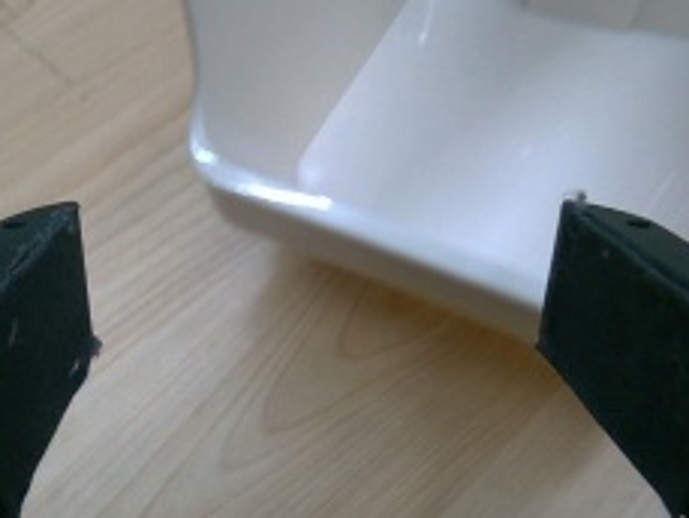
With the spot at pixel (657, 245) as zero, what's the depth of the spot at pixel (136, 417), in cm? No need to be exact. 9 cm
What's the z-distance of the spot at pixel (497, 22) from the camera, in cm? No need to be exact. 25 cm
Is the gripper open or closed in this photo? The gripper is open, with a wide gap between its two fingers.
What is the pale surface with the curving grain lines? A wood-grain surface
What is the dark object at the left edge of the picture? It appears to be one of the gripper's fingers.
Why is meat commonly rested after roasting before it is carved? Resting allows the meat to retain more of its juices when it is cut.
